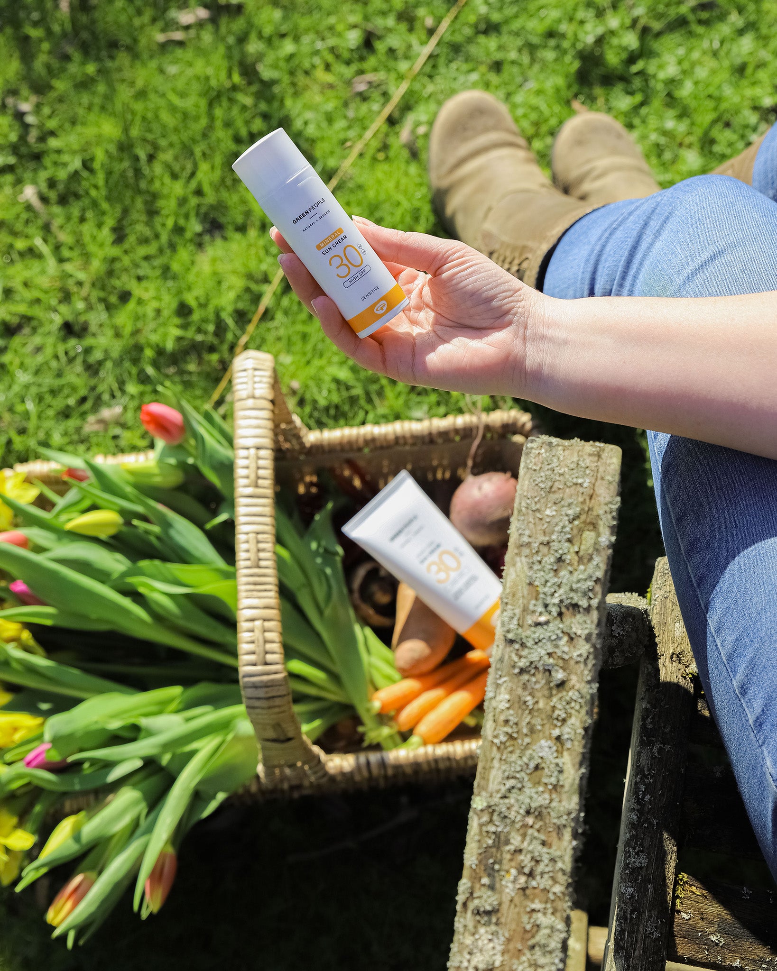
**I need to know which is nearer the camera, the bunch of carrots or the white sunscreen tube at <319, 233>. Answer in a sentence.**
I'd say the white sunscreen tube.

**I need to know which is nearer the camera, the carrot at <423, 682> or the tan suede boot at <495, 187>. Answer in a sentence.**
I'd say the carrot.

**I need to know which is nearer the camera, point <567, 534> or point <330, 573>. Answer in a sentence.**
I'd say point <567, 534>.

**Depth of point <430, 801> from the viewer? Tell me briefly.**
Roughly 86.4 cm from the viewpoint.

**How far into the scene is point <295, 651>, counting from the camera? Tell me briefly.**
77.7 cm from the camera.

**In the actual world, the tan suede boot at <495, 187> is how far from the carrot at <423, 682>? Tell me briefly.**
Roughly 48.5 cm in a straight line.

